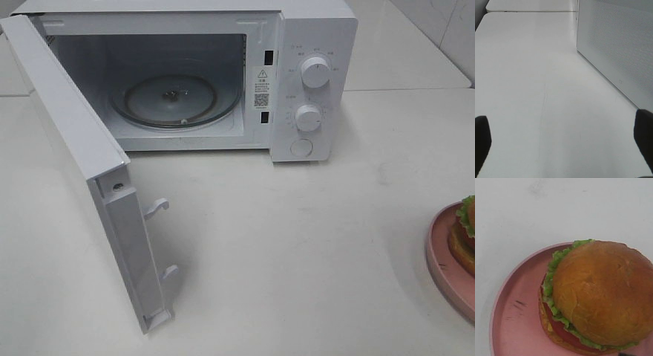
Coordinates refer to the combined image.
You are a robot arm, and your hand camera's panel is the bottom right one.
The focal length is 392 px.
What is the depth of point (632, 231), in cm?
37.6
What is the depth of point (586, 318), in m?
0.266
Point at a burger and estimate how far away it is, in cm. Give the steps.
Location: (601, 297)
Edge pixels: (580, 341), (626, 245)
Apparent span = √((626 − 580)² + (341 − 245)²) = 106 px
True span ≈ 7.5 cm
Distance from the camera = focal length × true span ÷ apparent span = 392 × 7.5 ÷ 106 = 27.7 cm
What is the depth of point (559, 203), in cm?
37.4
